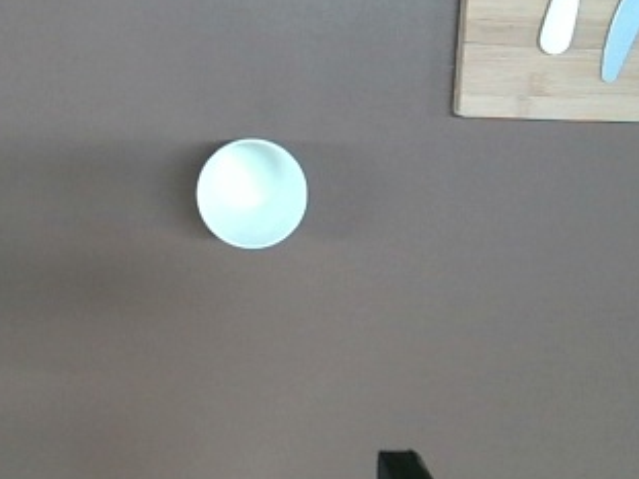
**Would you say the spot at <17, 77> is behind the spot at <231, 440>, depth-wise, from the camera's view? Answer yes or no.**
no

**How far does the spot at <551, 50> lie from the point of view of this shot? Give it in metres. Answer in a sentence.**
The spot at <551, 50> sits about 0.626 m away.

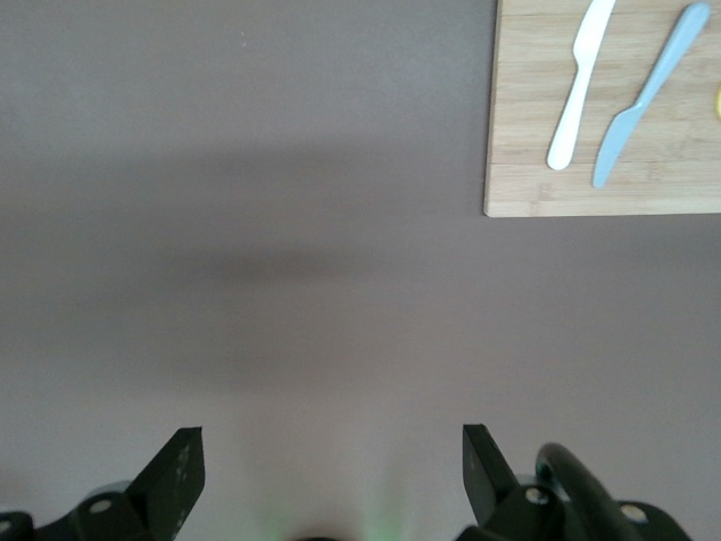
**Would you say the spot at <250, 513> is behind the spot at <260, 44>, depth-wise, from the camera's view? Answer yes or no.**
yes

**How far does the spot at <23, 196> lie from the point of view of this shot? Give it in metres. Answer in a sentence.**
The spot at <23, 196> sits about 0.466 m away.

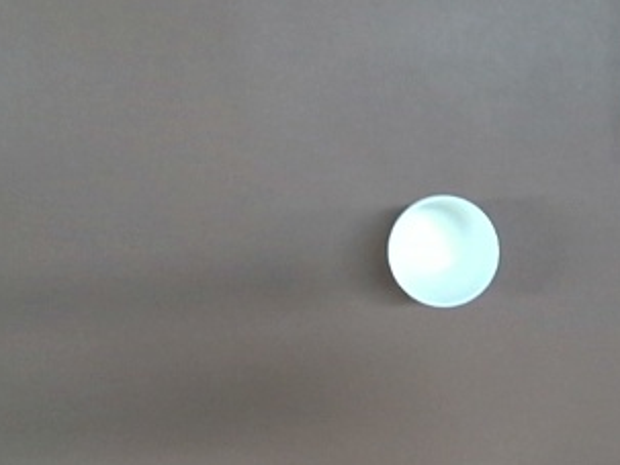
**How far does the spot at <590, 365> lie from the point of view of this shot? Give it in metres. Answer in a sentence.**
The spot at <590, 365> sits about 0.625 m away.

